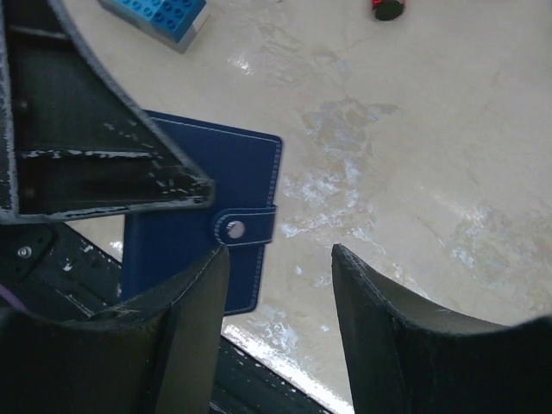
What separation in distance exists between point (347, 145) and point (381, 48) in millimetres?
133

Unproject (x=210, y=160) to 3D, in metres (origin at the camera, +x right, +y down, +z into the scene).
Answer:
(-0.035, -0.025, 0.163)

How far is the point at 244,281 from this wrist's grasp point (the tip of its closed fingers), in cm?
4.4

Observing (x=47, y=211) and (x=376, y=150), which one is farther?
(x=376, y=150)

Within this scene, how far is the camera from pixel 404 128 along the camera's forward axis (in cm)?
40.6

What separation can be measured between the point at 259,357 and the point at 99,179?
0.999 feet

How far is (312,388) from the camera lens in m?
0.372

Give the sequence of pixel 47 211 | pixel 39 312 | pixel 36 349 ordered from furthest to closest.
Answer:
pixel 39 312 → pixel 47 211 → pixel 36 349

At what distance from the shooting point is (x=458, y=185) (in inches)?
15.63

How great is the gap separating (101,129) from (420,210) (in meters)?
0.352

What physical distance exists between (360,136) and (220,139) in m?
0.277

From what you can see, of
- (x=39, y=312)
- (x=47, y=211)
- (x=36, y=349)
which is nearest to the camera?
(x=36, y=349)

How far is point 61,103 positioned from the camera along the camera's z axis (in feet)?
0.389

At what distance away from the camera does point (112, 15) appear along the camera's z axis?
42.9 centimetres

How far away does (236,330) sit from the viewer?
38.1 cm

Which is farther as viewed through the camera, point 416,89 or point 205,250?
point 416,89

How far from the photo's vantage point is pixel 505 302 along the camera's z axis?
38.0 centimetres

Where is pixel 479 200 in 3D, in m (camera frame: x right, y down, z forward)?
(0.231, -0.014, 0.394)

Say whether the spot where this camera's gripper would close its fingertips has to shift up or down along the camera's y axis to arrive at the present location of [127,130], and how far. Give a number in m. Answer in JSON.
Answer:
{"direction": "up", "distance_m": 0.050}

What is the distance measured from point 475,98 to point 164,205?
41.1 cm

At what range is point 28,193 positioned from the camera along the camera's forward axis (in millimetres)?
118

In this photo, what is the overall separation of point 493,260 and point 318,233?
0.203 metres

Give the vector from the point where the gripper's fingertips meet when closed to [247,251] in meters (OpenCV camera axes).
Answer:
(-0.017, 0.003, 0.031)

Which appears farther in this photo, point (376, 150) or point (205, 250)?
point (376, 150)

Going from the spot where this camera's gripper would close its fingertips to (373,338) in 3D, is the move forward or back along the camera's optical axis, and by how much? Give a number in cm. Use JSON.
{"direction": "back", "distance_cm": 6.6}

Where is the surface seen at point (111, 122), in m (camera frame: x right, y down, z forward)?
(-0.066, -0.035, 0.130)

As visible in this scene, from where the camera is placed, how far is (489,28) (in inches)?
16.57
